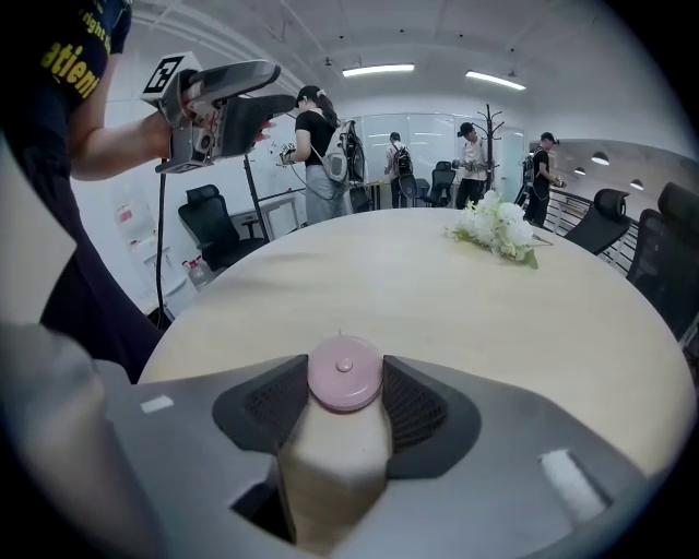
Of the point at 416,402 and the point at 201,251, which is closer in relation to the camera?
the point at 416,402

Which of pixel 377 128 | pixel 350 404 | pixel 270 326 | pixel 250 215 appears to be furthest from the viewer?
pixel 377 128

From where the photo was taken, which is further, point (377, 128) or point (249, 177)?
point (377, 128)

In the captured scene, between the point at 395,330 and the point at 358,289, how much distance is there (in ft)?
0.236

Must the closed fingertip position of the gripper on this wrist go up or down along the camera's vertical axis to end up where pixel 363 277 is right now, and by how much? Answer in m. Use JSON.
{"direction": "up", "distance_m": 0.052}

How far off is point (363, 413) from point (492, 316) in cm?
15.3

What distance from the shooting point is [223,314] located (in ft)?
0.575

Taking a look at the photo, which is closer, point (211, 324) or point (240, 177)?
point (211, 324)

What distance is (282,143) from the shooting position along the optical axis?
132.8 centimetres

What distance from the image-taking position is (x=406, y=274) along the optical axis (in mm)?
216

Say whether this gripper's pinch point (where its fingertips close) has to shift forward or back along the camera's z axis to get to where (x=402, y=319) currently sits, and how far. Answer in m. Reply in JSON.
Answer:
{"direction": "forward", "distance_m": 0.045}

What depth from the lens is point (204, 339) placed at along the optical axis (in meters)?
0.142

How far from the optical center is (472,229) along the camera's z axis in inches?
10.50

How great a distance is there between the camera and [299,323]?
6.27 inches

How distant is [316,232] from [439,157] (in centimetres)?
436.3

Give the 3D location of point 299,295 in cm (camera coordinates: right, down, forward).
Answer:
(-6.0, 2.3, 19.9)

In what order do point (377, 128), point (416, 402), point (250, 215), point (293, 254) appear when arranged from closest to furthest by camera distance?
point (416, 402), point (293, 254), point (250, 215), point (377, 128)

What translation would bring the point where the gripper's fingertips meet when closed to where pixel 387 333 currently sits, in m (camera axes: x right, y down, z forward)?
(0.041, -0.003, 0.033)

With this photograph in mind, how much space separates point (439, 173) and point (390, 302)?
3453 mm

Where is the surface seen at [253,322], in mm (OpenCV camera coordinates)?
(-103, 50, 163)

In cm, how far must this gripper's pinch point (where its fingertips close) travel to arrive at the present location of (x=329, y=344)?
1.6

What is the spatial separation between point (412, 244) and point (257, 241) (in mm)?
1739

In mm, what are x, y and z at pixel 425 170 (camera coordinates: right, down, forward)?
(1827, -2516, 3301)

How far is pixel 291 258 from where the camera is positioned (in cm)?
29.8

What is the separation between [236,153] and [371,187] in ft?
12.155

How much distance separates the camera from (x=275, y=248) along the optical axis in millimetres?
357

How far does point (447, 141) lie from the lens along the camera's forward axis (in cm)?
282.1
